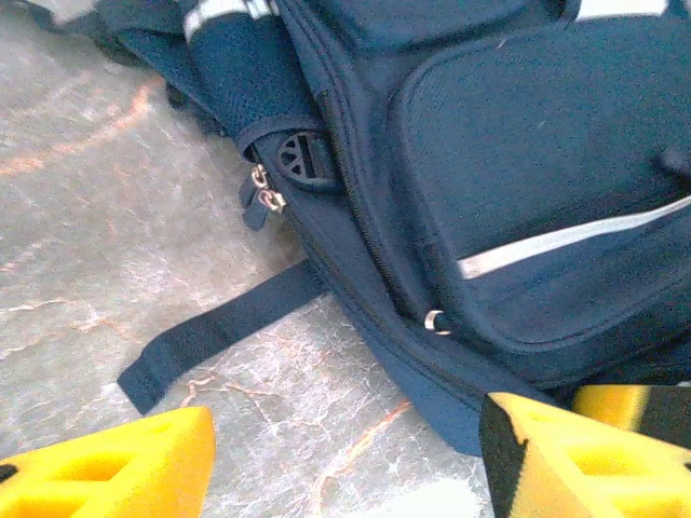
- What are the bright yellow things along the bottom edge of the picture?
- They look like the fingers of the gripper that the camera is mounted on.
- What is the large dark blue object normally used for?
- It is normally used for carrying belongings, usually on the back.
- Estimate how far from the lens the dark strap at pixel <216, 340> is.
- 250 millimeters.
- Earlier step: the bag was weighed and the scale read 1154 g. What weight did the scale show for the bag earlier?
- The scale showed 1154 g.
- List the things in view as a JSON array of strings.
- ["dark blue backpack", "marbled grey stone surface", "yellow gripper fingers"]
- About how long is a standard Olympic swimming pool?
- 50 metres
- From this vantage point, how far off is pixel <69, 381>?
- 227 millimeters.
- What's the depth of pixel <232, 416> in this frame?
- 245 millimeters.
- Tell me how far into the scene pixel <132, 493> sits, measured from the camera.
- 59 millimeters.
